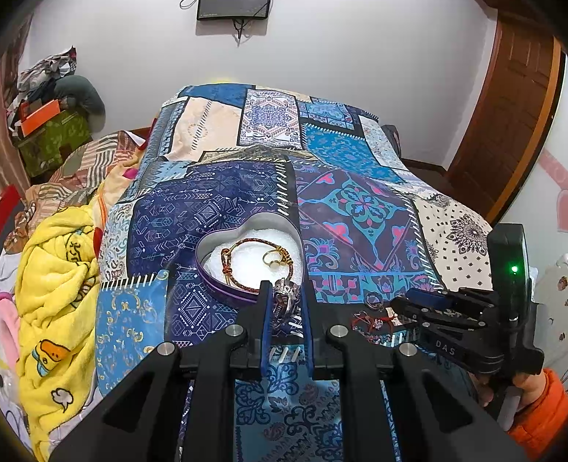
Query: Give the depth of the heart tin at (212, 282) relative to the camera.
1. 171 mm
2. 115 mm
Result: 1
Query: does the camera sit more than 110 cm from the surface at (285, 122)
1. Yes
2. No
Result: 2
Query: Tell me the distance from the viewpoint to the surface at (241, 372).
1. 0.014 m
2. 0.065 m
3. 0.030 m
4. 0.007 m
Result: 2
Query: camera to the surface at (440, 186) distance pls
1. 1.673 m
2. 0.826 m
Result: 1
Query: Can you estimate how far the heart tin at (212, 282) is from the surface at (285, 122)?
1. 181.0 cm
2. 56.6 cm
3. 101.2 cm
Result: 2
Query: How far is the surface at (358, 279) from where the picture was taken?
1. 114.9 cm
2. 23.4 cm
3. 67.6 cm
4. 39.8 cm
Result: 2
